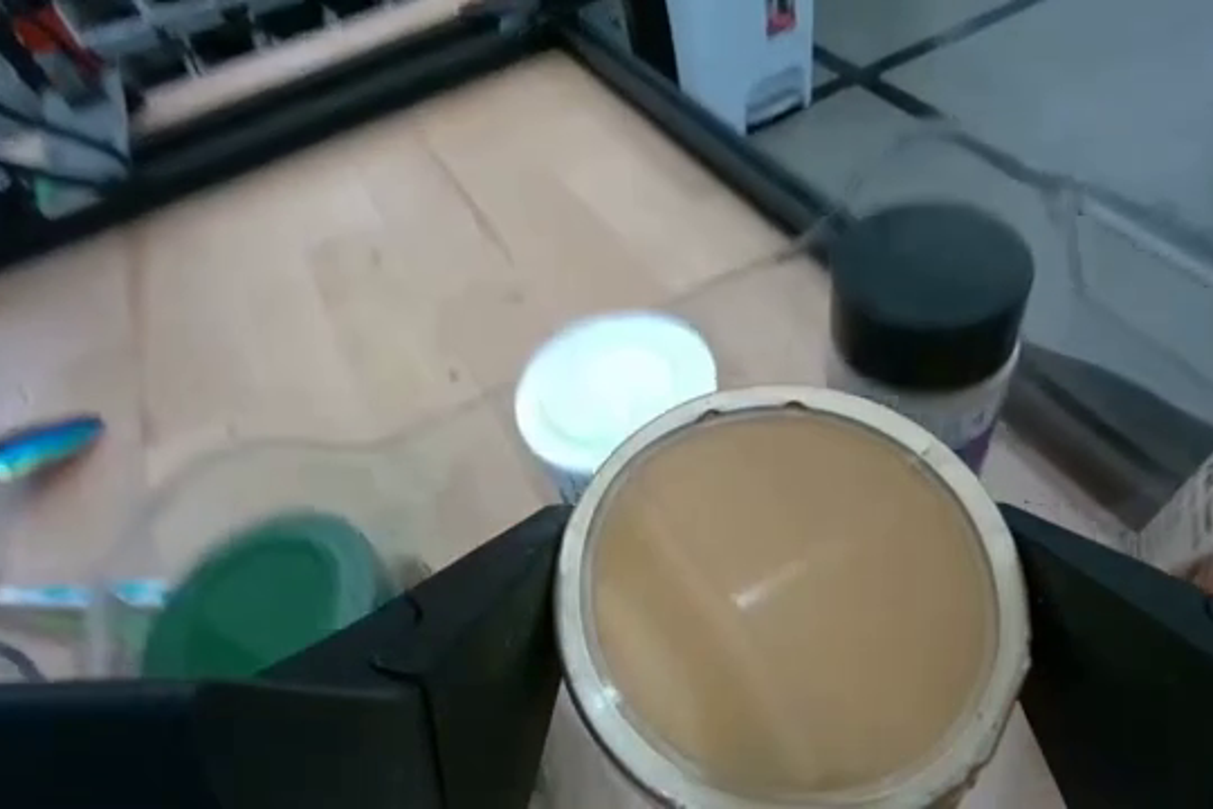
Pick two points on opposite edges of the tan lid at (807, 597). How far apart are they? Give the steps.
Actual size: about 5.7 cm
Endpoints: (555, 597), (1025, 597)
Size in the image = 1025 - 555 = 470 px
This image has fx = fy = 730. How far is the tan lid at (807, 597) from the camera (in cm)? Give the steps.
Distance = focal length * actual size / size in the image = 730 * 5.7 / 470 = 8.9 cm
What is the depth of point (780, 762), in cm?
8.2
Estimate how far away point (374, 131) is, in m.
0.47
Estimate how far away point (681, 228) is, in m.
0.37
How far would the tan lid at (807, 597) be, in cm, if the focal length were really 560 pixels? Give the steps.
Distance = focal length * actual size / size in the image = 560 * 5.7 / 470 = 6.8 cm
